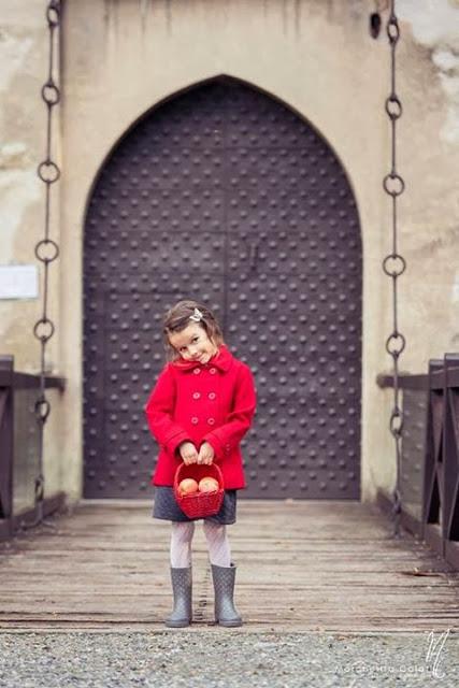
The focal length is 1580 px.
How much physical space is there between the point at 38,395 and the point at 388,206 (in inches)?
104

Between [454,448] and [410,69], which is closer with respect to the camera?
[454,448]

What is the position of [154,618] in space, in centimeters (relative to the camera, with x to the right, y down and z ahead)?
(-28, 103, 589)

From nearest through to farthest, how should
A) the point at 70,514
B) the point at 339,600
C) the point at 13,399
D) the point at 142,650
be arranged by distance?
1. the point at 142,650
2. the point at 339,600
3. the point at 13,399
4. the point at 70,514

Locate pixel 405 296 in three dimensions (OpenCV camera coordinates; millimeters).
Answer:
(1141, -310, 10211)

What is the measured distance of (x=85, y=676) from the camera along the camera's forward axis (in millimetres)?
4785

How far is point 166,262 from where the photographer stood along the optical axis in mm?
10578

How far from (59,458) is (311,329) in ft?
6.16

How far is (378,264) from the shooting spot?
408 inches

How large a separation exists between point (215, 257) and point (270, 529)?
2315 millimetres

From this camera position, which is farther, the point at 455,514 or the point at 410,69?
the point at 410,69

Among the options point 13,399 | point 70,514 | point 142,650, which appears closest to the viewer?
point 142,650

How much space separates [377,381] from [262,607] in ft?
14.2

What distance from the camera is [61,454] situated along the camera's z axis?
1043cm

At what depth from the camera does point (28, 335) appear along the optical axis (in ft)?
33.6

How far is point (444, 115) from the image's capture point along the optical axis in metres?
10.2

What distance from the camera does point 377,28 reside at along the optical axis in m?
10.4

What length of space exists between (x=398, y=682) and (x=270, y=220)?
20.3 feet

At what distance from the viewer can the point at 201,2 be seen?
1043cm

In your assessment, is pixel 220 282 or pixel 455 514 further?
pixel 220 282

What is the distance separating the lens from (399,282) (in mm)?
10195

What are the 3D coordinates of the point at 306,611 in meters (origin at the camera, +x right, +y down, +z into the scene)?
(0.30, 1.03, 6.09)

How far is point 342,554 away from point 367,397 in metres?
2.72
